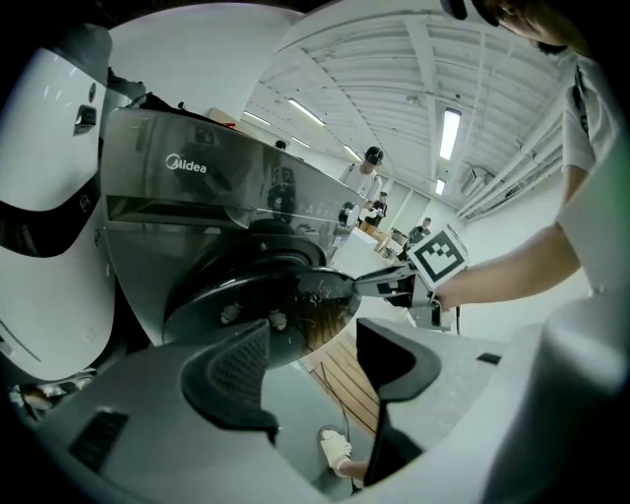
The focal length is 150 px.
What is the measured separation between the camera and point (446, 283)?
0.162 metres

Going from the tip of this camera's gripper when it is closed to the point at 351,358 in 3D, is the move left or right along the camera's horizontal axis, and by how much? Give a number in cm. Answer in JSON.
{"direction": "right", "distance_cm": 29.1}

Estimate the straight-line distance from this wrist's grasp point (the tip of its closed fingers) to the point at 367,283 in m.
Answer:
0.170

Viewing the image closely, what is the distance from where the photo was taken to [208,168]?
0.458 ft

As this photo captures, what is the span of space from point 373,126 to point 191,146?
13.607 feet

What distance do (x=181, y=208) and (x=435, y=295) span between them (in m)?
0.372

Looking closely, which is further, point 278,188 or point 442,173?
point 442,173

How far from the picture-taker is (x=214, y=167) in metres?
0.144

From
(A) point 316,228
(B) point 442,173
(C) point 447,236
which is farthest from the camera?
(B) point 442,173

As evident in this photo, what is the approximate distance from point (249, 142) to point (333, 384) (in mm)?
1143

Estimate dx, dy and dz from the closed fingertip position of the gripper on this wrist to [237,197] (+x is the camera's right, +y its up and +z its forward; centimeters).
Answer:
(-11.2, 12.6, 7.6)

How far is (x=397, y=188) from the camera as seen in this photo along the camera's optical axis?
5.097m

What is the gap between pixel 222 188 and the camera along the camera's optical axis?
165 millimetres

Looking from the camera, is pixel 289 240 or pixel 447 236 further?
pixel 289 240

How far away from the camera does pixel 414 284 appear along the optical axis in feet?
0.625

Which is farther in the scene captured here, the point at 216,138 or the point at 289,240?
the point at 289,240

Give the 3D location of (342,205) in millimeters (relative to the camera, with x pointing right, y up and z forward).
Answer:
(74, 116, 372)

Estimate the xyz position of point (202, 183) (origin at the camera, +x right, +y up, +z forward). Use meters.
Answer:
(-0.132, 0.079, 0.145)

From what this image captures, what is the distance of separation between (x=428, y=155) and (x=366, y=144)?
189.5 centimetres

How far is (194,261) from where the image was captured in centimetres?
19.4

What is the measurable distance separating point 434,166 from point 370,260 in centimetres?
279.4

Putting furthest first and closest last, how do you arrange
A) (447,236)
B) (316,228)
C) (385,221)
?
(385,221) > (316,228) > (447,236)

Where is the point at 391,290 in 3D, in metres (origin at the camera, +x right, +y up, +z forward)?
(0.130, -0.069, 0.228)

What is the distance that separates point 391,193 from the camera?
5.249 meters

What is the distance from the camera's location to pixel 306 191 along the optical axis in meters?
0.265

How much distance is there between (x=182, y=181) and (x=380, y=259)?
14.620 ft

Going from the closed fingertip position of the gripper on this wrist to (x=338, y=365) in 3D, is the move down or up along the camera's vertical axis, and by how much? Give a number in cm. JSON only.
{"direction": "down", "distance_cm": 75.5}
